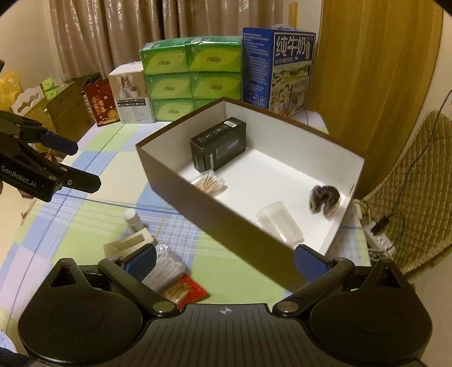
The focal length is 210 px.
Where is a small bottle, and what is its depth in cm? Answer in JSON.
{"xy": [130, 217], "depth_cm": 33.0}
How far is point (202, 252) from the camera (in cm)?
33.6
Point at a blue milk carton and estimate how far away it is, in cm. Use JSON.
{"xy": [276, 56], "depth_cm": 40.8}
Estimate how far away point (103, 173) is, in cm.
46.7
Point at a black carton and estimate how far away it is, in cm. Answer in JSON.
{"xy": [214, 147], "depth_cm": 40.7}
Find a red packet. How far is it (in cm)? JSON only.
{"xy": [99, 94], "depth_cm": 52.7}
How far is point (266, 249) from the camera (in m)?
0.24
